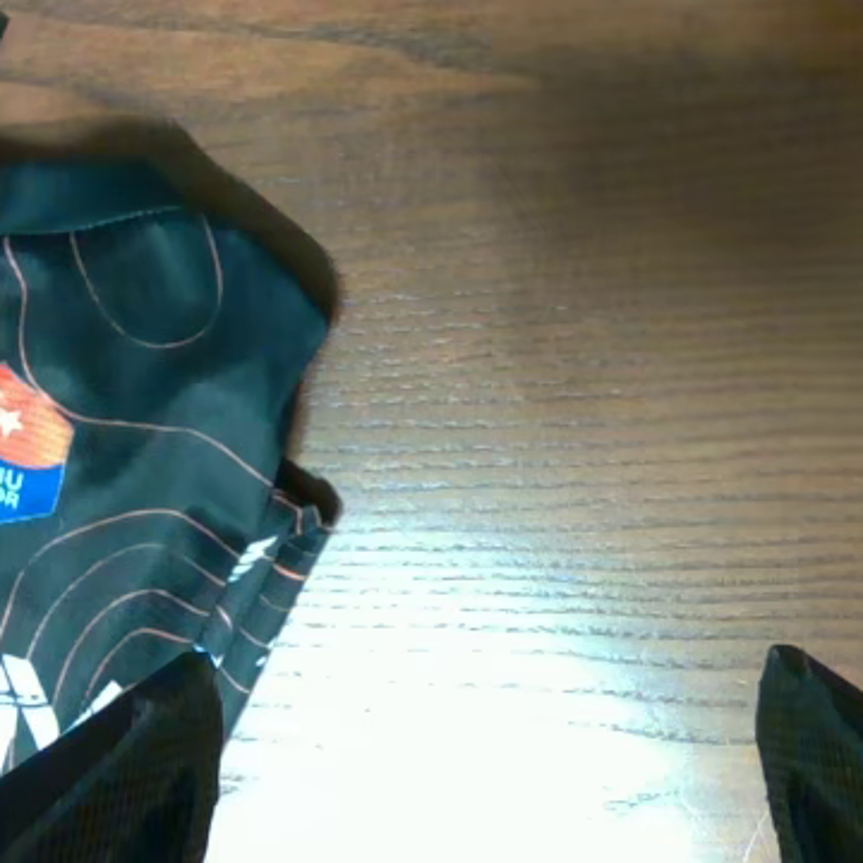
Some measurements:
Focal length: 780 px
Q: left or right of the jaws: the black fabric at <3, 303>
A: Left
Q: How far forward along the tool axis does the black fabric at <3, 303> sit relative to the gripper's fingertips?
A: 117 millimeters
